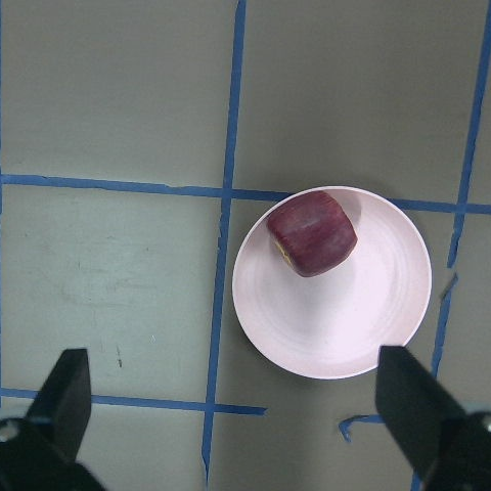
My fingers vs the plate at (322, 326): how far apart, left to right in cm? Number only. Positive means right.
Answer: 11.3
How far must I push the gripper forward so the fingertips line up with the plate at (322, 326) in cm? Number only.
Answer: 33.0
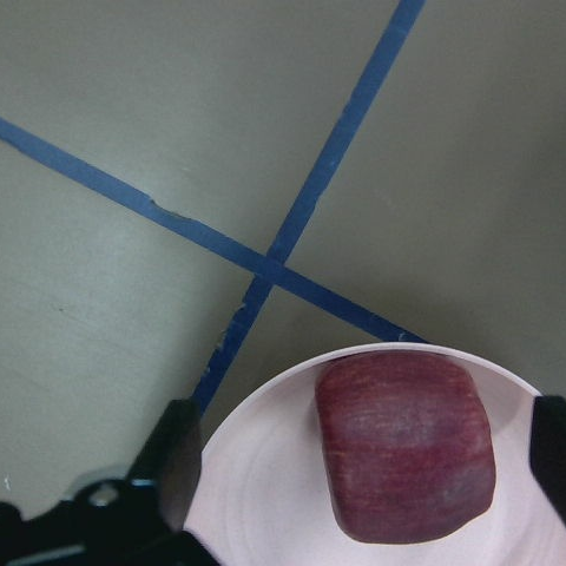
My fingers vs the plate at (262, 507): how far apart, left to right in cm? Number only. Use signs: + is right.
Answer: -4.4
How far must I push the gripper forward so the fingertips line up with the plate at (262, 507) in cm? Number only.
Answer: 9.5
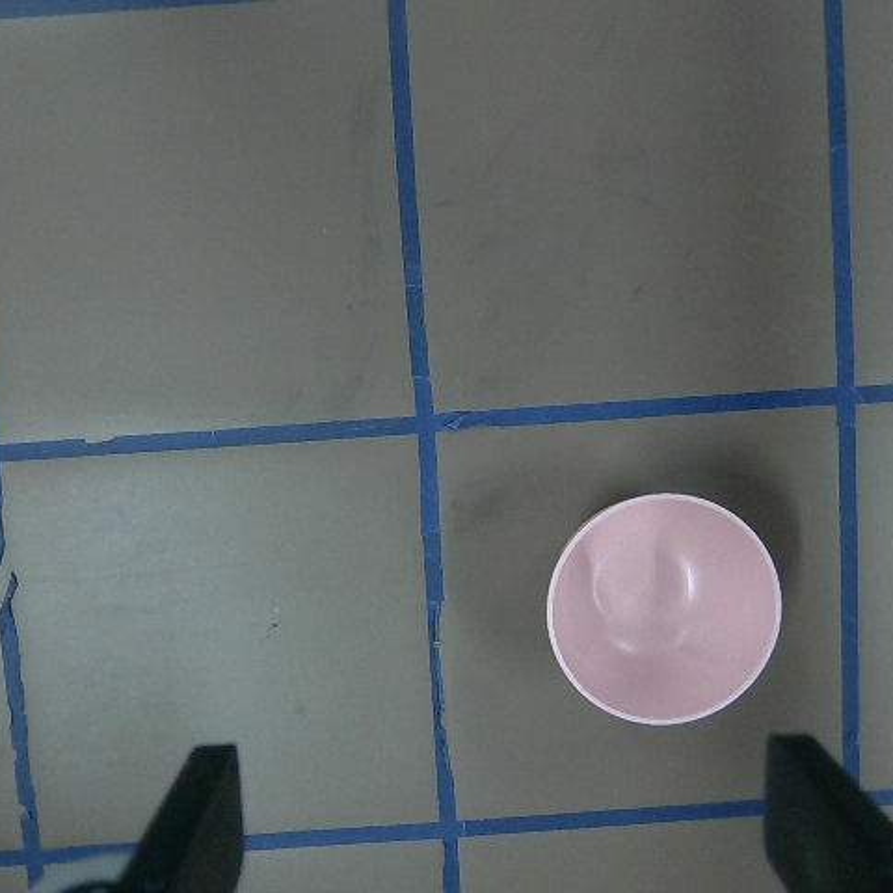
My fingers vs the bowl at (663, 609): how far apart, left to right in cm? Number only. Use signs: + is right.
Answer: 11.3
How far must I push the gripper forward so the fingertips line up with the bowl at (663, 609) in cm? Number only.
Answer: 31.6
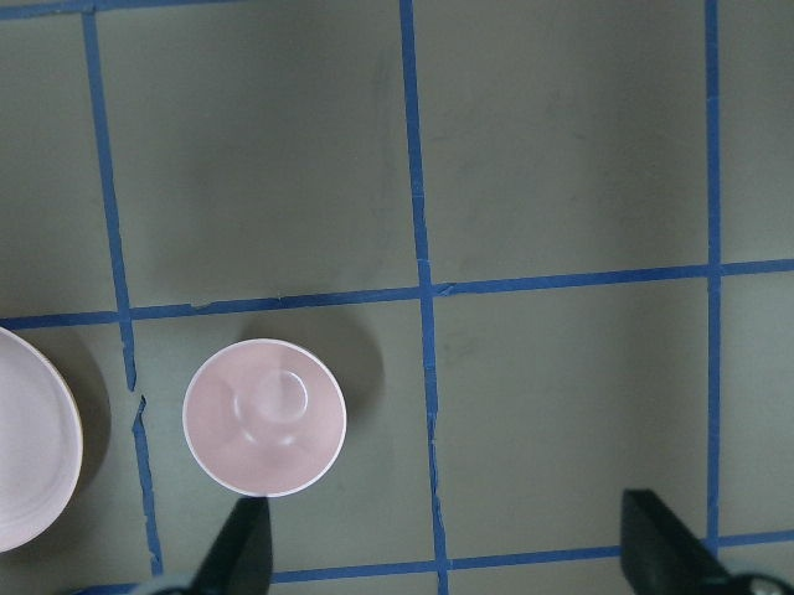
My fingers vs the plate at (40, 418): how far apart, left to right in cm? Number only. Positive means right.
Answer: -30.6
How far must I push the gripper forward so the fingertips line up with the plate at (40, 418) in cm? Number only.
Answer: 29.7
